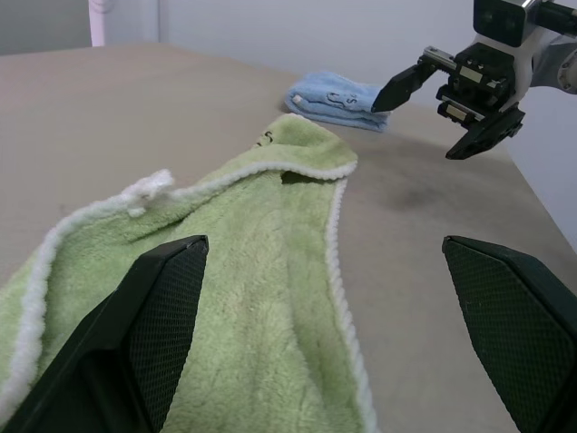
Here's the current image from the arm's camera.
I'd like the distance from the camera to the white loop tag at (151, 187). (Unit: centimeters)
about 19 cm
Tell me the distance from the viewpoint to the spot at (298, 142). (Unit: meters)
about 0.33 m
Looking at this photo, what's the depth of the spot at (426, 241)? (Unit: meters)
about 0.28 m
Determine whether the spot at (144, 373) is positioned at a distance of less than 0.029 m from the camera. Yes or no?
no
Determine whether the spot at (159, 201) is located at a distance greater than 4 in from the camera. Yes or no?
yes
